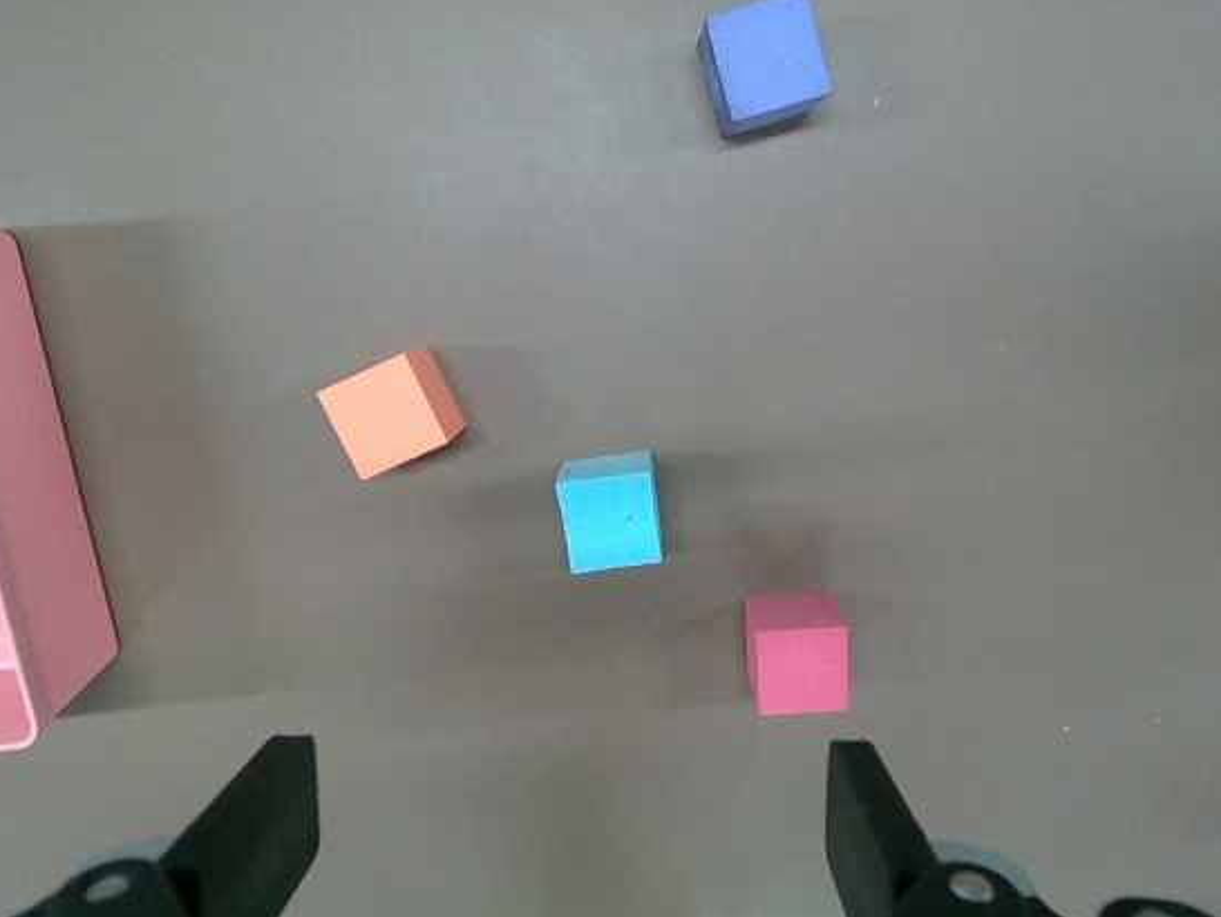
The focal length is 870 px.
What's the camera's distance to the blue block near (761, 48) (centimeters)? About 48.3 cm.
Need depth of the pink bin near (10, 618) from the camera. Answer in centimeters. About 50.6 cm.
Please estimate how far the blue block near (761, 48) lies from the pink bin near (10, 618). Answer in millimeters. About 546 mm.
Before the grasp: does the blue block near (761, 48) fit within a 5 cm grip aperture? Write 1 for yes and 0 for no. 0
